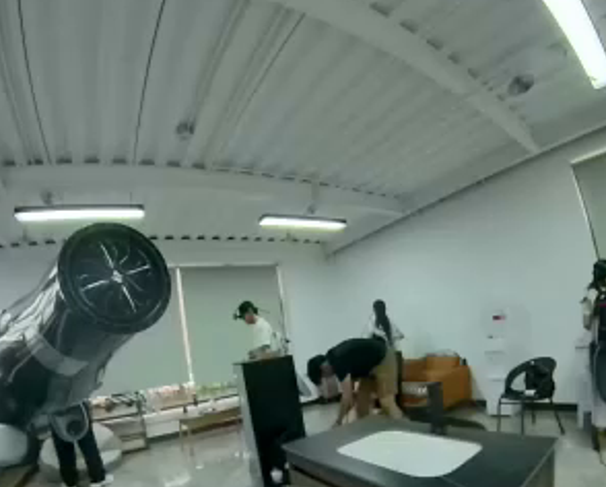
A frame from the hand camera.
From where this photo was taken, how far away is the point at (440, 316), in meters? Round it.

The estimated depth of the point at (440, 316) from the camera is 3.89 meters.

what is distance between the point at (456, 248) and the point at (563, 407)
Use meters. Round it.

The actual distance between the point at (456, 248) and the point at (563, 407) is close to 2.24 meters.

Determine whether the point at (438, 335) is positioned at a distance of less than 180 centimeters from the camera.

No.

